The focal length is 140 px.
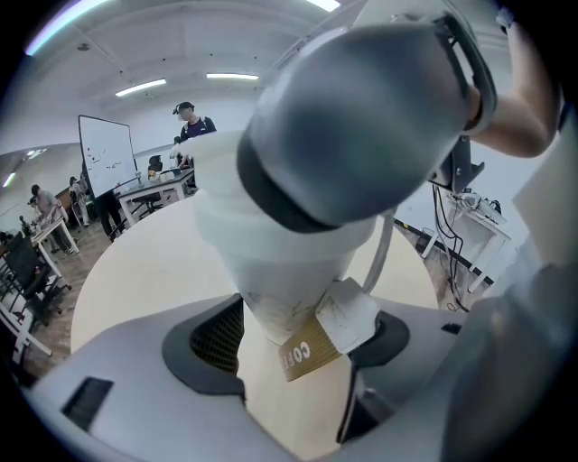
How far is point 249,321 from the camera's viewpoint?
0.163 metres

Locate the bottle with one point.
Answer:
(285, 271)

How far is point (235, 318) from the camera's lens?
3.51 inches

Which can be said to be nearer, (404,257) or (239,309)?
(239,309)

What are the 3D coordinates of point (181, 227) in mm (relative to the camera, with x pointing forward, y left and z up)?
(384, 355, 0)

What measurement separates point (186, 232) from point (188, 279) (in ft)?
0.668

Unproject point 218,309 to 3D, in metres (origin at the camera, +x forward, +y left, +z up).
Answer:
(0.073, 0.044, -0.052)

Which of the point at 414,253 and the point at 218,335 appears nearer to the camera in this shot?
the point at 218,335

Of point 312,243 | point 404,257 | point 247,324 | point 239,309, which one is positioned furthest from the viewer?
point 404,257

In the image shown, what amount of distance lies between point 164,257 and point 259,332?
0.973 ft

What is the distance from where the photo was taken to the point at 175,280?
0.215m

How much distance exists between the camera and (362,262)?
263 millimetres

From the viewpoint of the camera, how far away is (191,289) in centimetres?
20.4

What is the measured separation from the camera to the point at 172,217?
17.84 inches

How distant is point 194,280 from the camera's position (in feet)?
0.727

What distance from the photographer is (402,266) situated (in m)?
0.239

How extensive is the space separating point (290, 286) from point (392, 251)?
332mm

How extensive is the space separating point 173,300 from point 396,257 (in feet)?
1.516
